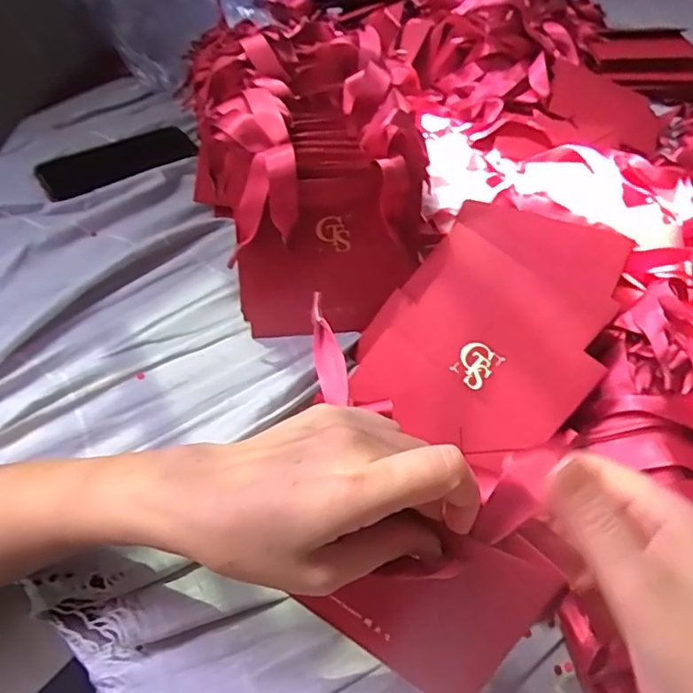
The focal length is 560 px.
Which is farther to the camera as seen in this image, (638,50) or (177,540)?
(638,50)

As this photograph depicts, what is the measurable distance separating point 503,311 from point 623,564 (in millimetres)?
228

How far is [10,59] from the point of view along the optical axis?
94.7 cm

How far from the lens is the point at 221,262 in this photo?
1.713 feet

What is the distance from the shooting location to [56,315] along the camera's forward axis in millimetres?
461

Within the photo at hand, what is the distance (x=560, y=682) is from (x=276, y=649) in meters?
0.165

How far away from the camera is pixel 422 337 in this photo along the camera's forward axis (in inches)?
16.58

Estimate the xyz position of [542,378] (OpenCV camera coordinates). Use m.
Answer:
(0.134, 0.022, 0.379)

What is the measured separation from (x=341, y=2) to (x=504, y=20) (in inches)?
10.35

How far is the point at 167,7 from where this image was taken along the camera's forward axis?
2.473 ft

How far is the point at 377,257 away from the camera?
0.454 metres

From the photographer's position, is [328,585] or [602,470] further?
[602,470]

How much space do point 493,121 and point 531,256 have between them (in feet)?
1.017

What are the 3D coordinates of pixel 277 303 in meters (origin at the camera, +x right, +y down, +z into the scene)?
(-0.057, -0.036, 0.465)

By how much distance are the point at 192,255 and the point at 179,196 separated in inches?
3.65

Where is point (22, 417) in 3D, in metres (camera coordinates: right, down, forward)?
(-0.232, 0.051, 0.399)

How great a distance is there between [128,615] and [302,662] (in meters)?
0.103

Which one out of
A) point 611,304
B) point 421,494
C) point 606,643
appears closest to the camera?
point 421,494

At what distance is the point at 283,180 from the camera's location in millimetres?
394

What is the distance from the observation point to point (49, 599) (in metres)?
0.335

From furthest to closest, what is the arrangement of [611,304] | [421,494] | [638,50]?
[638,50]
[611,304]
[421,494]

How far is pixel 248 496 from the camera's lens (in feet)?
0.710

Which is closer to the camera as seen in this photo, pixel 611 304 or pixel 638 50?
pixel 611 304
